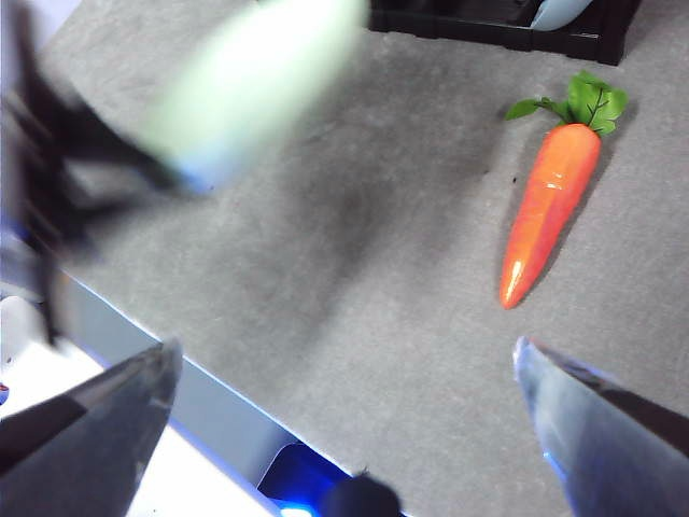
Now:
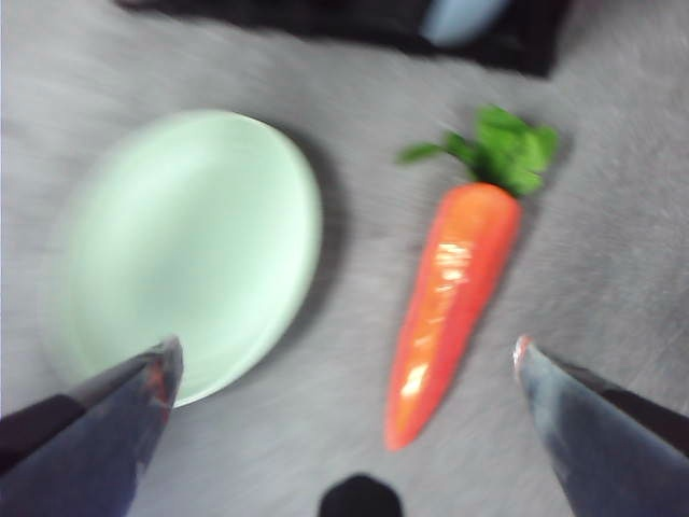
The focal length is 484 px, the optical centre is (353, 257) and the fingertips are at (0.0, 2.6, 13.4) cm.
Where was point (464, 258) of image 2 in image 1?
[560, 173]
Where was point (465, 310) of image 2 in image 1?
[559, 211]
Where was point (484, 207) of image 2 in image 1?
[575, 139]
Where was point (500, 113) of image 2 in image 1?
[586, 75]
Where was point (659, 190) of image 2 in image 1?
out of view
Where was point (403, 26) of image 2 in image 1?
[507, 23]
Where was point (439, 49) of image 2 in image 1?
[535, 43]
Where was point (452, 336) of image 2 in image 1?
[550, 229]
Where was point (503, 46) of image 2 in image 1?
[586, 37]
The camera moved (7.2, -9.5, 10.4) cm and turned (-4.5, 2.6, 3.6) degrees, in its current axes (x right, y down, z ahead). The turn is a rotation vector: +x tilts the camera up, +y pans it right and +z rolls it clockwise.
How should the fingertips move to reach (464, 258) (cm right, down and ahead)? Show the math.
Match in image 1: (560, 173)
Lens distortion: small
Corrected for the turn = (560, 173) rotated by (4.5, -2.6, -3.6) degrees = (531, 123)
Disparity in y = 123 - 258 = -135 px
Pixels from centre = 123 - 257 = -134 px
Depth = (focal length * move down - pixels from centre * move ahead) / disparity = (484 * (-9.5) - (-134) * 10.4) / (-135) = (-4598 - (-1393.6)) / (-135) = -3204.4 / (-135) = 23.7 cm
Right of the camera = (x - centre x) * depth / focal length = (464 - 353) * 23.7 / 484 = 5.4 cm
Down from the camera = (y - centre y) * depth / focal length = (258 - 257) * 23.7 / 484 = 0.0 cm
Offset = (right, down, depth) - fingertips = (5.4, 0.0, 23.7) - (0.0, 2.6, 13.4) = (5.4, -2.6, 10.3) cm
Would closing now pinch that exact spot? no
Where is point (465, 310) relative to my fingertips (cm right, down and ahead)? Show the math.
Match in image 1: (559, 211)
Lens distortion: small
Corrected for the turn = (559, 211) rotated by (4.5, -2.6, -3.6) degrees = (531, 161)
Disparity in y = 161 - 310 = -149 px
Pixels from centre = 161 - 257 = -96 px
Depth = (focal length * move down - pixels from centre * move ahead) / disparity = (484 * (-9.5) - (-96) * 10.4) / (-149) = (-4598 - (-998.4)) / (-149) = -3599.6 / (-149) = 24.2 cm
Right of the camera = (x - centre x) * depth / focal length = (465 - 353) * 24.2 / 484 = 5.6 cm
Down from the camera = (y - centre y) * depth / focal length = (310 - 257) * 24.2 / 484 = 2.6 cm
Offset = (right, down, depth) - fingertips = (5.6, 2.6, 24.2) - (0.0, 2.6, 13.4) = (5.6, 0.0, 10.8) cm
Would closing now pinch that exact spot? no
